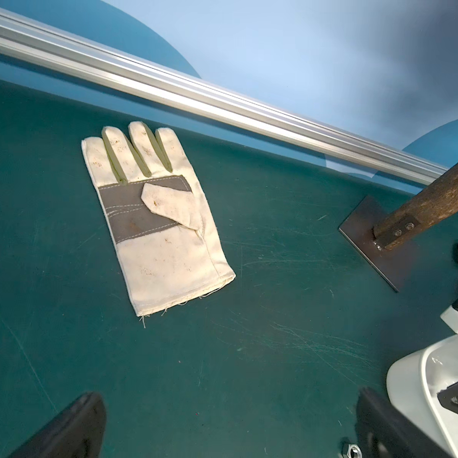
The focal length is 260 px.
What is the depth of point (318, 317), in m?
0.345
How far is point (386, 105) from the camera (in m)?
0.404
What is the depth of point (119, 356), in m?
0.250
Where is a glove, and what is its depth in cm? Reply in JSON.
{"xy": [174, 266], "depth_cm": 30.3}
